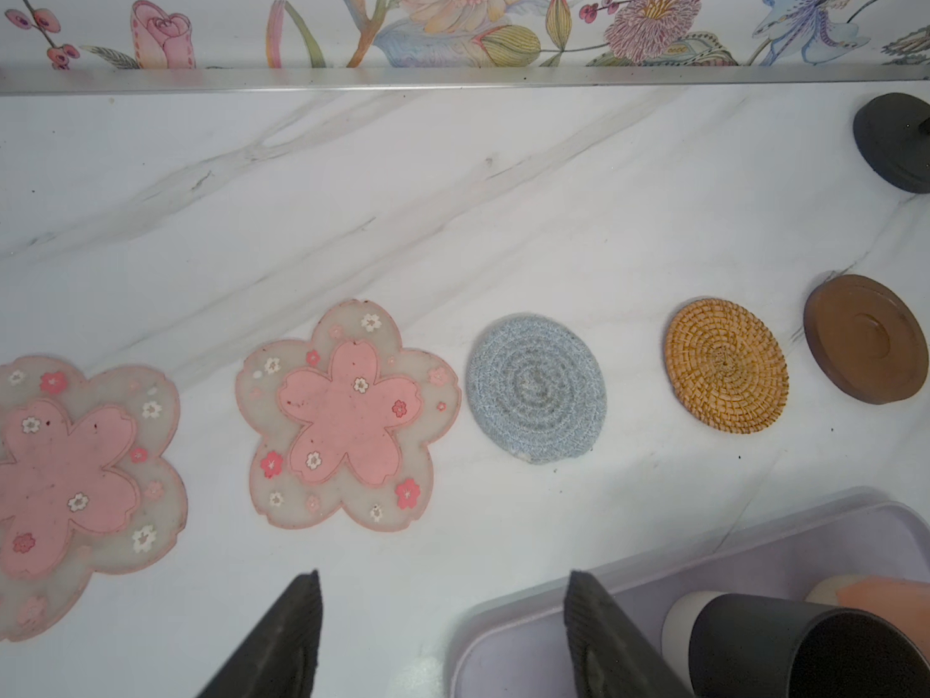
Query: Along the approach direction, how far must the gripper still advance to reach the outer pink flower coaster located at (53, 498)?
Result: about 13.1 cm
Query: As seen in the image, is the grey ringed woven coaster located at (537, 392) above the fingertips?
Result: yes
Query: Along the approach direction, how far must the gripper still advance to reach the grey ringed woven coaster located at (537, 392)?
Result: about 20.8 cm
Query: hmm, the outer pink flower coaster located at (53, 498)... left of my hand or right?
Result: left
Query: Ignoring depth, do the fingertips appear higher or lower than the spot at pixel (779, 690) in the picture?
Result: higher
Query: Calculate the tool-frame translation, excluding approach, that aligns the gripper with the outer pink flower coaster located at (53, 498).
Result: left: 23.7 cm and down: 9.9 cm
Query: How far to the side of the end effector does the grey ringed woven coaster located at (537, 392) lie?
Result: right: 6.8 cm
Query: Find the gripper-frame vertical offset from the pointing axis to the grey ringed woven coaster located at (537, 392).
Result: down: 7.6 cm
